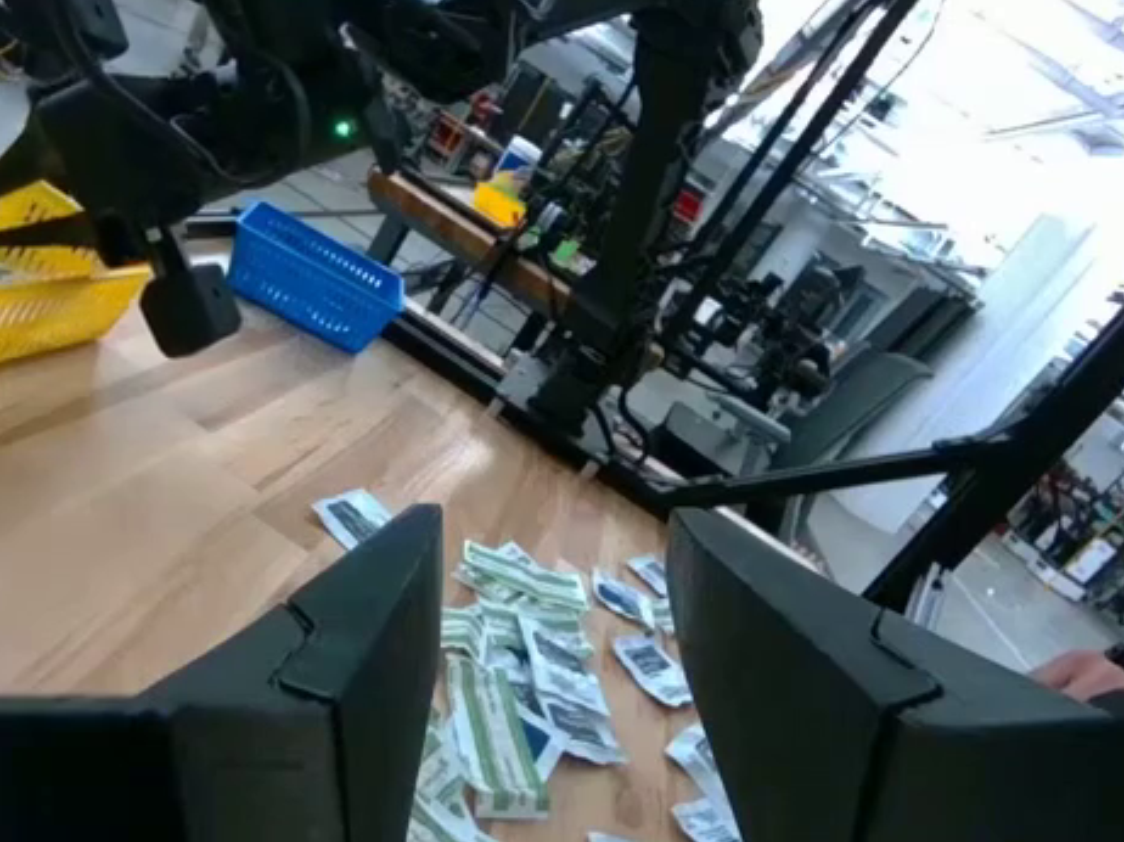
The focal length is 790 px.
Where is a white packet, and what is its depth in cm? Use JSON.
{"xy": [655, 670], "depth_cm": 49.6}
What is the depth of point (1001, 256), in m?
3.860
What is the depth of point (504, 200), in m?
1.952
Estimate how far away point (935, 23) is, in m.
3.785
